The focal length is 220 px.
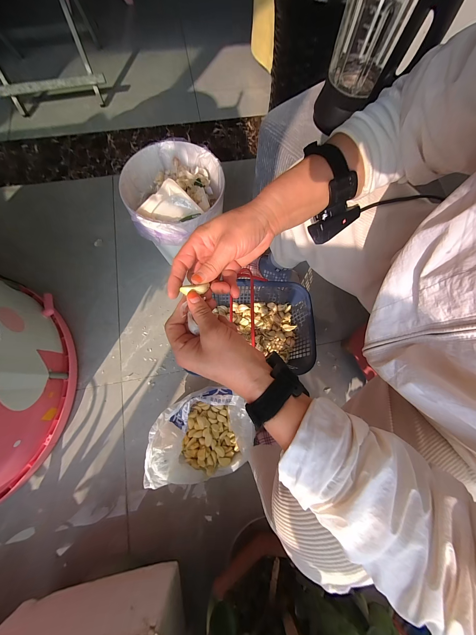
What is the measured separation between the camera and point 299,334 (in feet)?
2.041

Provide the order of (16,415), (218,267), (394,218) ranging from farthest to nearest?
(16,415) → (394,218) → (218,267)

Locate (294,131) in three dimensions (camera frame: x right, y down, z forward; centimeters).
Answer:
(13.8, -46.0, 54.6)

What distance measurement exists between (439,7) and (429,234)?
1.566ft

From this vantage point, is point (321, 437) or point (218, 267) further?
point (218, 267)

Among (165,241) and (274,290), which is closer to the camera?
(165,241)

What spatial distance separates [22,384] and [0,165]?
911mm

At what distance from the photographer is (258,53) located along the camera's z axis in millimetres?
949

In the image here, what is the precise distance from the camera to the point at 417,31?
380 millimetres

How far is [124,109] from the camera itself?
0.952 metres

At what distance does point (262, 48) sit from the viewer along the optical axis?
914 mm

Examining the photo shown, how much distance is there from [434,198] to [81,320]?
34.78 inches

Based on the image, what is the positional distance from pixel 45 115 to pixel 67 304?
2.832 ft

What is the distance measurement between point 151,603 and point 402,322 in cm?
62.8

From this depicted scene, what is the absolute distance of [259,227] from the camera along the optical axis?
0.247 meters

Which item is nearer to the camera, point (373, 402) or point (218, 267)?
point (218, 267)

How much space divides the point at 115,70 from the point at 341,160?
1362mm

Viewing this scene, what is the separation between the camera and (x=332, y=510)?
0.587 feet

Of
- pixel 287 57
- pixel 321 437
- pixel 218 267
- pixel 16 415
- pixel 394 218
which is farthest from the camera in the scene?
pixel 287 57

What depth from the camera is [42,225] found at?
82.8 centimetres

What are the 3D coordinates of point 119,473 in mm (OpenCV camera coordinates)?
(-312, 411, 583)

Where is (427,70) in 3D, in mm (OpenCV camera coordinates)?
(185, -241, 216)

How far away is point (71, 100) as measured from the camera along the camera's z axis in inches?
36.88
